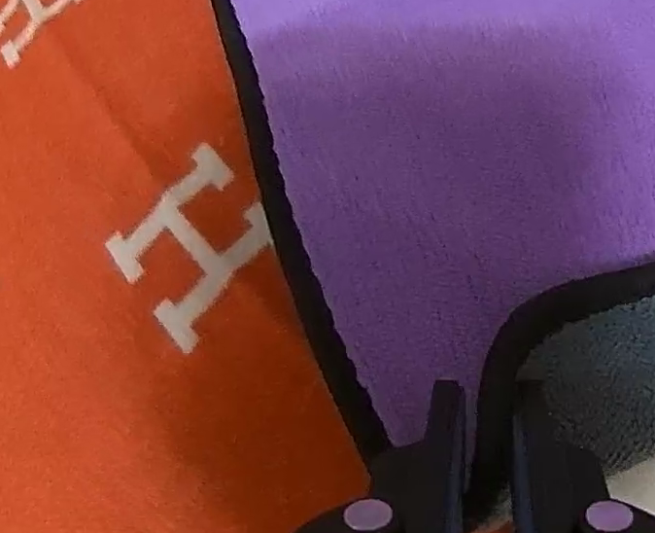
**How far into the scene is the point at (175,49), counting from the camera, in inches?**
Looking through the camera, the point at (175,49) is about 7.7 inches away.

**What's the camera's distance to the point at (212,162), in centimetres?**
From the viewpoint of this photo, the point at (212,162) is 17.9 centimetres away.

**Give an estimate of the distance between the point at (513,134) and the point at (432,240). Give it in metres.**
The distance separating the point at (513,134) and the point at (432,240) is roughly 0.038 metres.

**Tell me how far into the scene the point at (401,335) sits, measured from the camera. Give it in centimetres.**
Looking through the camera, the point at (401,335) is about 14.8 centimetres away.

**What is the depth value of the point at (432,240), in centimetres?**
The distance between the lens and the point at (432,240) is 15.3 centimetres.

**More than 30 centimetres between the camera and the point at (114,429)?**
no

